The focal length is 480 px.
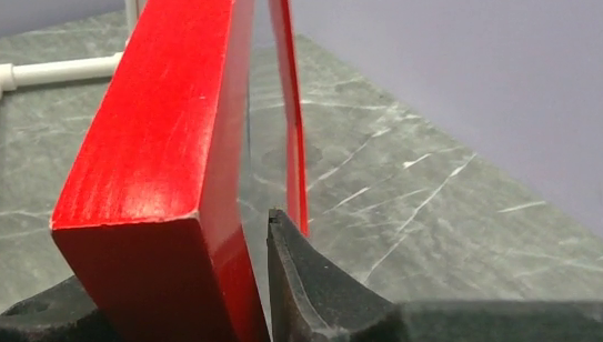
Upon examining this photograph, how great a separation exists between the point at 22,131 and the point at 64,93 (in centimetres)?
8.2

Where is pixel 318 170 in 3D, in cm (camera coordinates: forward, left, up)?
(55.1, -1.7, 0.1)

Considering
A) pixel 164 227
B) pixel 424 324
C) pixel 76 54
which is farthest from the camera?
pixel 76 54

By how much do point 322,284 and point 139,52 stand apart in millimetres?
56

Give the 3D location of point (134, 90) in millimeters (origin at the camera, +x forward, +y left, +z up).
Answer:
(82, 29, 14)

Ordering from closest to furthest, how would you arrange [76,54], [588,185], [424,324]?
[424,324] → [588,185] → [76,54]

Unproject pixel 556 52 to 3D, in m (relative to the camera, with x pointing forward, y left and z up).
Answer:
(0.510, -0.253, 0.119)

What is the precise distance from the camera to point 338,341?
44mm

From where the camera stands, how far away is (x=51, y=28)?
0.68 metres

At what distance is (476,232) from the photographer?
0.52 metres

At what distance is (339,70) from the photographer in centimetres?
71.2

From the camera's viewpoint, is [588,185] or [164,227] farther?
[588,185]

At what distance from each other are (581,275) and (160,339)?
20.64 inches

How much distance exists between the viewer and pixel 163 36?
3.77 inches

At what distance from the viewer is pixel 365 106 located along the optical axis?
659 millimetres

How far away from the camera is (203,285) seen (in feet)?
0.23

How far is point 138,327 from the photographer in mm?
75

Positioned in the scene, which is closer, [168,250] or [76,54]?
[168,250]

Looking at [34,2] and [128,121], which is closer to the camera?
[128,121]

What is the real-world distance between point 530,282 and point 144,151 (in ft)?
1.62

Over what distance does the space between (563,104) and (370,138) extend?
0.20 meters

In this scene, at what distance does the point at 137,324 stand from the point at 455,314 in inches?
2.19

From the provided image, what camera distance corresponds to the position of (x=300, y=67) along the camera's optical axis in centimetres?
70.3
